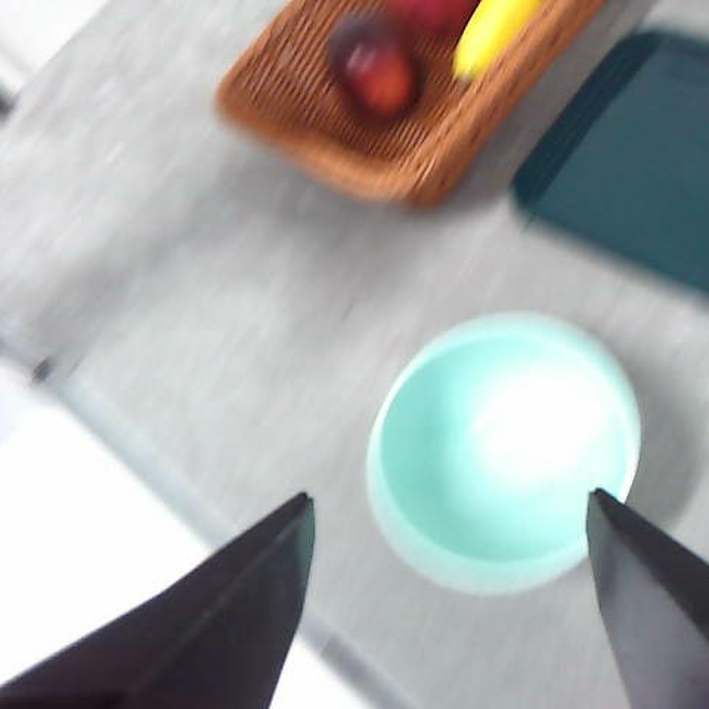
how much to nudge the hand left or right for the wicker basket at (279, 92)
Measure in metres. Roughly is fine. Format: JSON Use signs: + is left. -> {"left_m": 0.12}
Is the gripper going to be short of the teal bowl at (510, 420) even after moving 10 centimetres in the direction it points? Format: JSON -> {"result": true}
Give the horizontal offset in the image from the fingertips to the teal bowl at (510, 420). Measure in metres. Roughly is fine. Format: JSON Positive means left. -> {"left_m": -0.03}
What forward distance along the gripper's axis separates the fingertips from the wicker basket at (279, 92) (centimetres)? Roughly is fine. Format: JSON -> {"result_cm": 40}
